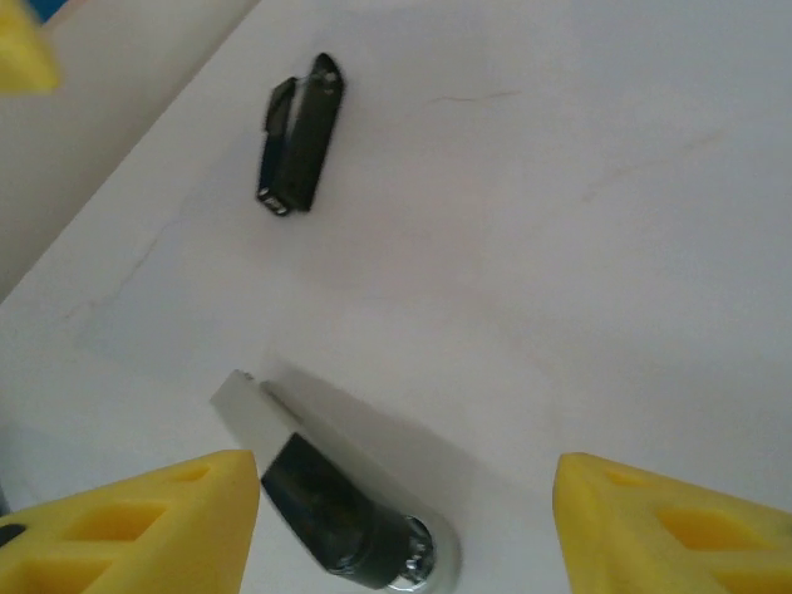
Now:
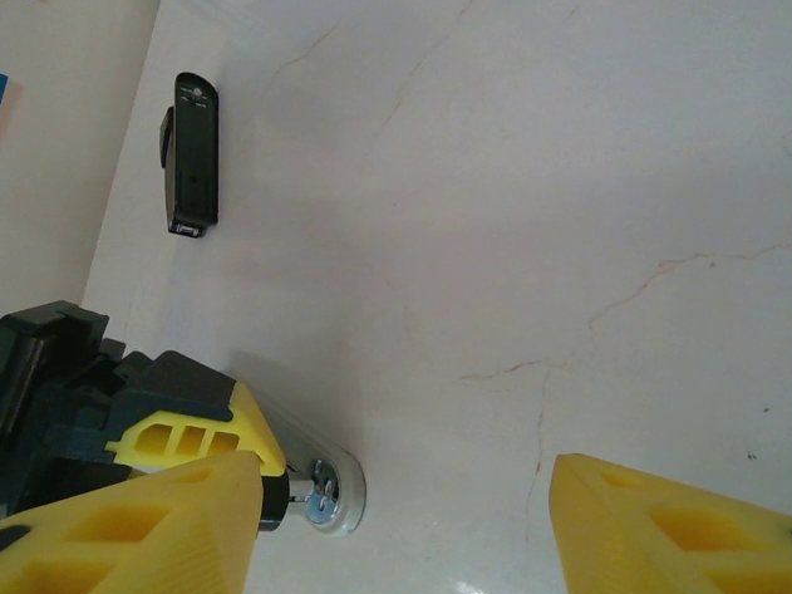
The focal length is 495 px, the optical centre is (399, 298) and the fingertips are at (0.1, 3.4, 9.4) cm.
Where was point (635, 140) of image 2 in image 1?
out of view
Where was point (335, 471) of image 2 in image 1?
[430, 535]
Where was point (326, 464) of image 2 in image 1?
[421, 522]
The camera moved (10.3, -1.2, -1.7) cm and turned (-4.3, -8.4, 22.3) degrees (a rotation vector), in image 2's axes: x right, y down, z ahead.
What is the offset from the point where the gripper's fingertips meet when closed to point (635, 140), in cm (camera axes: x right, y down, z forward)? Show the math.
Match in image 1: out of view, so can't triangulate
Depth ≈ 16.3 cm
Right of the camera ≈ 7.9 cm
Down from the camera ≈ -5.3 cm
Offset = (right, down, depth) − fingertips = (7.9, -5.3, 16.3) − (0.1, 3.4, 9.4) = (7.8, -8.7, 6.9) cm
Between the fingers? no
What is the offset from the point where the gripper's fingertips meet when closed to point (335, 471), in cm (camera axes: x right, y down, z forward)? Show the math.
Match in image 1: (430, 535)
Lens distortion: small
With the camera's turn undone = (430, 535) rotated by (4.3, 8.4, -22.3) degrees = (582, 455)
Parallax in x = 582 − 335 = 247 px
Pixels from centre = 582 − 399 = 183 px
Depth = (focal length × move right − pixels from centre × move ahead) / parallax = (495 × 10.3 − 183 × (-1.7)) / 247 = (5098.5 − (-311.1)) / 247 = 5409.6 / 247 = 21.9 cm
Right of the camera = (x − centre x) × depth / focal length = (335 − 399) × 21.9 / 495 = -2.8 cm
Down from the camera = (y − centre y) × depth / focal length = (471 − 298) × 21.9 / 495 = 7.7 cm
Offset = (right, down, depth) − fingertips = (-2.8, 7.7, 21.9) − (0.1, 3.4, 9.4) = (-2.9, 4.3, 12.5) cm
Between the fingers? no
